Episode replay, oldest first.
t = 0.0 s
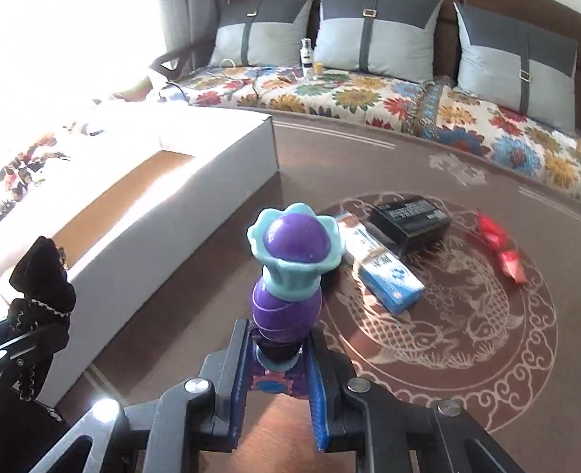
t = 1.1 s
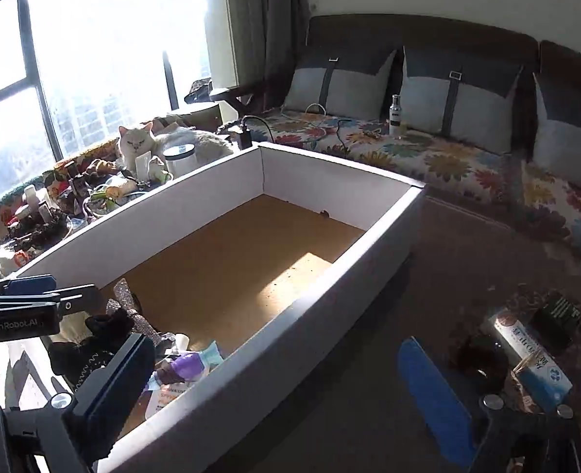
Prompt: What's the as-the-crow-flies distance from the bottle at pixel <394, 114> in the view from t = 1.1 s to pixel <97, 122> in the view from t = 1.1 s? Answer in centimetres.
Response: 286.4

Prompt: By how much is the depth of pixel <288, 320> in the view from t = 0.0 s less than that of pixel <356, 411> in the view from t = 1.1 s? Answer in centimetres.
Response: 13.6

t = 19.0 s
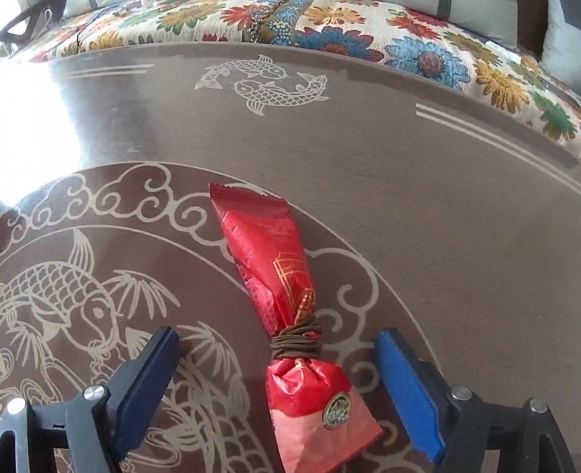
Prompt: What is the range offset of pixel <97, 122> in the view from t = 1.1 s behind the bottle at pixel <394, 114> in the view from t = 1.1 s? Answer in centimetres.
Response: 144.3

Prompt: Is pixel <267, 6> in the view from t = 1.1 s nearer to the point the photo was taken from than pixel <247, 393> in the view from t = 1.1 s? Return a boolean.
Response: false

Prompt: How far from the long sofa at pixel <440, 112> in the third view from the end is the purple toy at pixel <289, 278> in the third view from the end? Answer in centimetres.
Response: 96.4

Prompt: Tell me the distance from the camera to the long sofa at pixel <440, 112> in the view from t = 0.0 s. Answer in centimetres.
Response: 80.8

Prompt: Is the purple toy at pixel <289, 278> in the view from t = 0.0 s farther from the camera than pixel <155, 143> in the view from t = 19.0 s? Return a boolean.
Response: false

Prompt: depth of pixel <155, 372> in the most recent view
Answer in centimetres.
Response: 8.4

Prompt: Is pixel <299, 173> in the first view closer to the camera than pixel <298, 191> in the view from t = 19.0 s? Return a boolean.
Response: false

